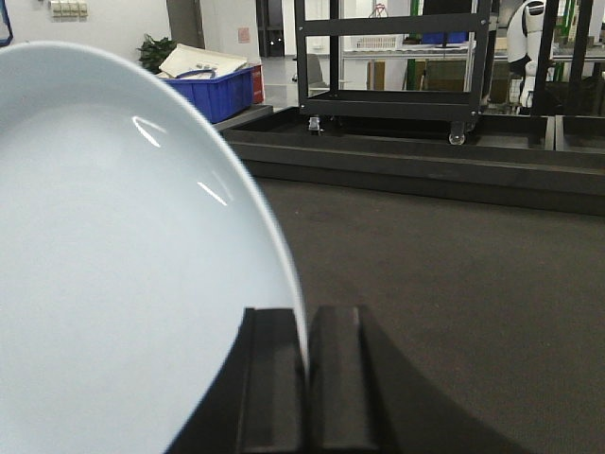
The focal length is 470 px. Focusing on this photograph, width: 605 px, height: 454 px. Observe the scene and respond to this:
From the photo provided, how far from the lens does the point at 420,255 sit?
76.3 cm

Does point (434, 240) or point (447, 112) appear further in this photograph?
point (447, 112)

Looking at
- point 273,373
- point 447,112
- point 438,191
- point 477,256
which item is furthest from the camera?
point 447,112

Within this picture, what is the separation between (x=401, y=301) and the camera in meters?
0.644

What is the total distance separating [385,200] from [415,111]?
80.4 centimetres

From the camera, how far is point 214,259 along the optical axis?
153 mm

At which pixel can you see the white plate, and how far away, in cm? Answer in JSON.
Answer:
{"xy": [113, 275], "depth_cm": 16.1}

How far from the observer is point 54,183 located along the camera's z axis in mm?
166

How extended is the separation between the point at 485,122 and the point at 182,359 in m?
1.897

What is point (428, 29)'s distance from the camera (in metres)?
1.521

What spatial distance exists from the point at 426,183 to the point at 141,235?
0.903 meters

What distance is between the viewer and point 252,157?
118.5cm

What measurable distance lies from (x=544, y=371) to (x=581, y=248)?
32.9 cm

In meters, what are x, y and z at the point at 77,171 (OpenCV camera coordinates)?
(-0.079, -0.014, 0.165)

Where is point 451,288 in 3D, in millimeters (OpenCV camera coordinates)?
(212, 110, 665)

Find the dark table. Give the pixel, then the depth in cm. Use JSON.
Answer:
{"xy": [455, 283], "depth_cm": 67.8}

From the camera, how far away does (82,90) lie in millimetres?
158

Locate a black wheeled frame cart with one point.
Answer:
(391,99)

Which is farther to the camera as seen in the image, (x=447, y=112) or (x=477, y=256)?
(x=447, y=112)

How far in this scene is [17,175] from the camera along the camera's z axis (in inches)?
6.61
